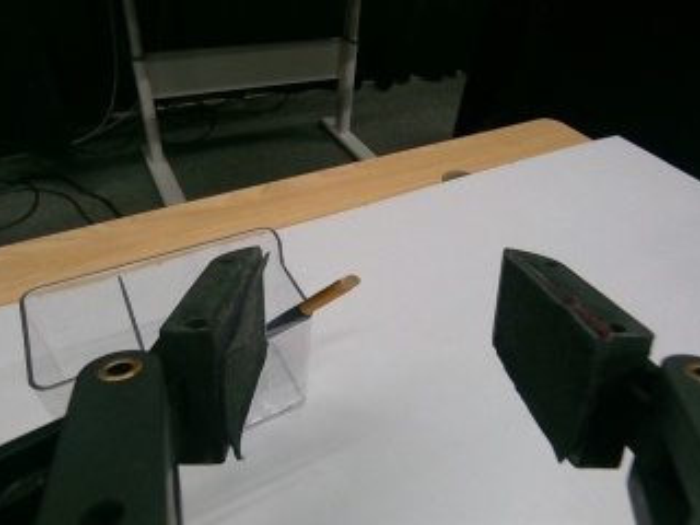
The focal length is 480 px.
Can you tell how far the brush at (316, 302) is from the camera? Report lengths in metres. 0.23 m
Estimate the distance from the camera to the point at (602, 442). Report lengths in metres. 0.08 m
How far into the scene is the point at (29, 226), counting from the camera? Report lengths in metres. 1.41 m
